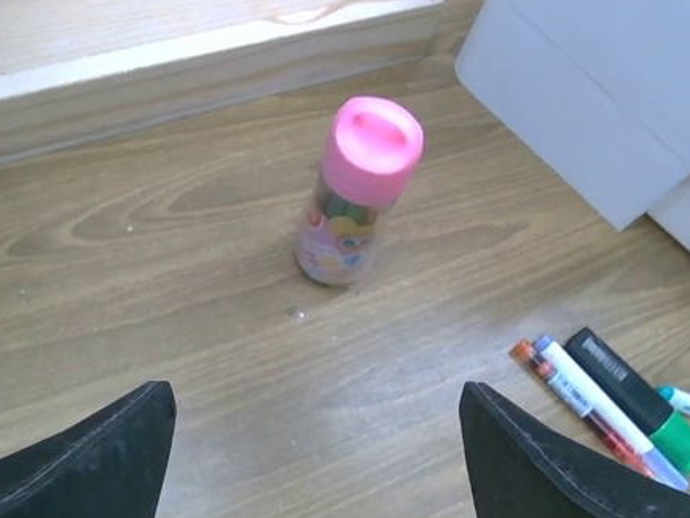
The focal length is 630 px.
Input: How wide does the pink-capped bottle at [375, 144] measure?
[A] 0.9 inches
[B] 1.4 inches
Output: [B]
